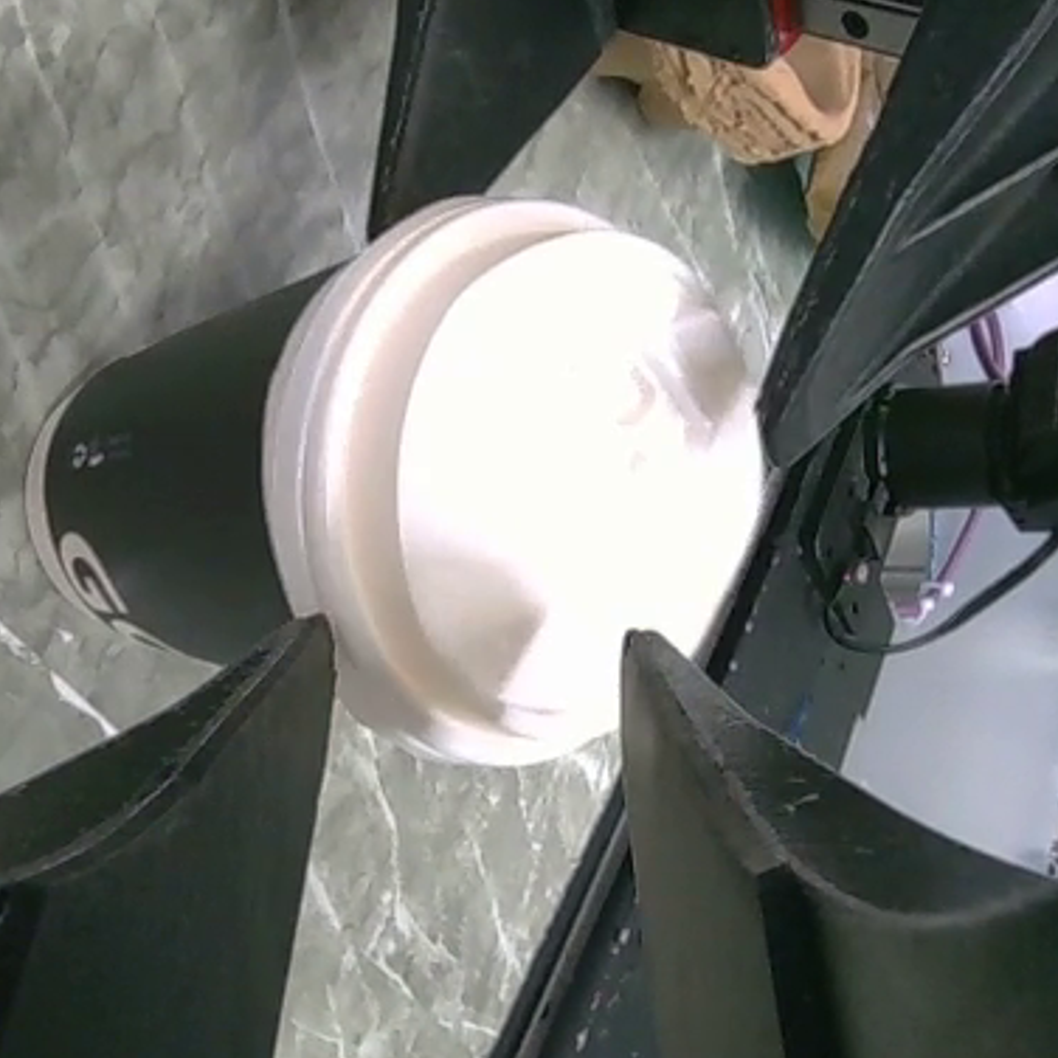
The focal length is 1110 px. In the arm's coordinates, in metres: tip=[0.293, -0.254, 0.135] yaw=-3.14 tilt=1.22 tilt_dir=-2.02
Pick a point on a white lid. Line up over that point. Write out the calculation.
White lid: at (530, 476)
Going straight down, the gripper lands at: (426, 649)
Error right in the picture ≈ 0.012 m
Error up in the picture ≈ 0.026 m
Picture right, in the arm's axes = (cos(yaw), sin(yaw)) = (cos(-3.14), sin(-3.14)) = (-1.000, -0.002)
Picture up, in the arm's axes = (-sin(yaw), cos(yaw)) = (0.002, -1.000)
Move = error right × picture right + error up × picture up = 0.012 × (-1.000, -0.002) + 0.026 × (0.002, -1.000) = (-0.012, -0.026) m
Goal = tip + move = (0.293, -0.254) + (-0.012, -0.026) = (0.281, -0.280) m
Distance to move = √((-0.012)² + (-0.026)²) = 0.029 m
Lined up already (within 0.02 m)? 0.029 ≥ 0.02, so no
